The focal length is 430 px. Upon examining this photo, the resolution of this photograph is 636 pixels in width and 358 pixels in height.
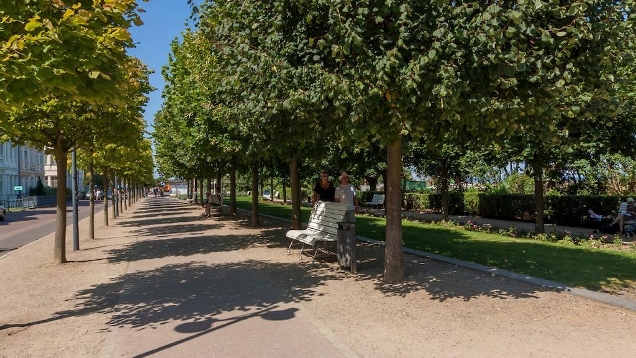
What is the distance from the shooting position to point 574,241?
36.4 ft

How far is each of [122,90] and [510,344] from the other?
5.46 metres

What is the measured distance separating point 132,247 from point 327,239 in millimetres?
6359

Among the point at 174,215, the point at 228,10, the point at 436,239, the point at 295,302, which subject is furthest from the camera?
the point at 174,215

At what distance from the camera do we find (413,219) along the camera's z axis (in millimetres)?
18578

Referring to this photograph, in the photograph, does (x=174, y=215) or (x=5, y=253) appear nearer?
(x=5, y=253)

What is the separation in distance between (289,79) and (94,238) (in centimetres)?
1083

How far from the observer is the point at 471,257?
850cm

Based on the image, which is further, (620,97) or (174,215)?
(174,215)

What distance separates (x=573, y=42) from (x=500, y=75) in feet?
2.62

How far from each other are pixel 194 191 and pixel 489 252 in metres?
37.7

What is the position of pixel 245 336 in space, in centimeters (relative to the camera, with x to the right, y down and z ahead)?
(-74, 161, 441)

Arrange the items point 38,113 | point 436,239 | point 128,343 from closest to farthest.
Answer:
point 128,343, point 38,113, point 436,239

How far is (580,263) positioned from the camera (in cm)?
775

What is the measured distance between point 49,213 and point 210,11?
29006 mm

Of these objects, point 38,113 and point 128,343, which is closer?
point 128,343

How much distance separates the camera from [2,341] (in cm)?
458

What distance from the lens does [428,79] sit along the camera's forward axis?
15.7ft

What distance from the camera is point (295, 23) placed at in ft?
20.3

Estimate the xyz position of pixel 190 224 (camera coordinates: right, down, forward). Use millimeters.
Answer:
(-5415, 1920, 18438)

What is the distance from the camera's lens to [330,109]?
584 cm

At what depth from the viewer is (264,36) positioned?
6.20 meters

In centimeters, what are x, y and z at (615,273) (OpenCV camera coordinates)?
(472, 150, 686)
